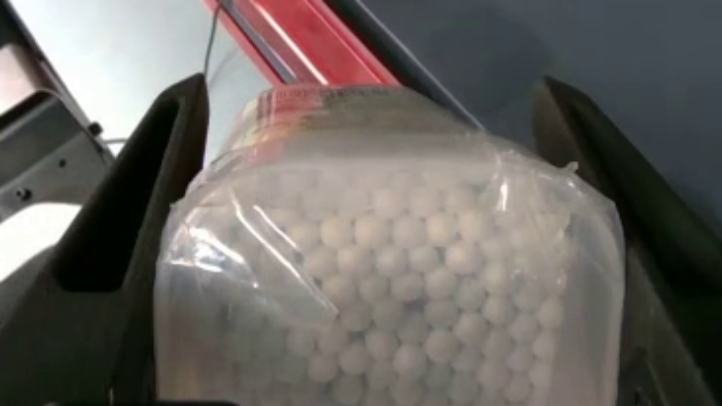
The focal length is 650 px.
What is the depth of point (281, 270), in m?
0.088
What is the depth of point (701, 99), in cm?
22.2
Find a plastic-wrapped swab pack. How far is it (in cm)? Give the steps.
Position in the image: (387, 306)
Opposite edges: (158, 272), (622, 272)
Span in the image = 622 - 158 = 464 px
Actual span: about 6.4 cm
Distance from the camera = focal length * actual span / span in the image = 650 * 6.4 / 464 = 9.0 cm
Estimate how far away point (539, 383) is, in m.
0.090
